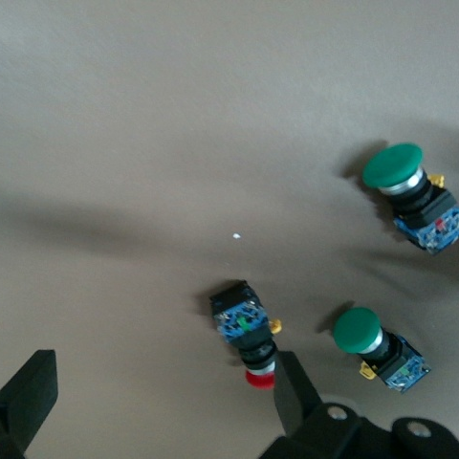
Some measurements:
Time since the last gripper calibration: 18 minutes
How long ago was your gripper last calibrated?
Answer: It was last calibrated 18 minutes ago.
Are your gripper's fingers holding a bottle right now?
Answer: No, they aren't.
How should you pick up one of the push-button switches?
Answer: Grip it gently by the sides of its body, so that you don't press the cap or strain the contacts.
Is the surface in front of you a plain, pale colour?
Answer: Yes, it is.
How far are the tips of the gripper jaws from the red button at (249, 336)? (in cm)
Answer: About 12.2 cm.
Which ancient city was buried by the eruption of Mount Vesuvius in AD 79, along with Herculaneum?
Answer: Pompeii was buried along with Herculaneum.
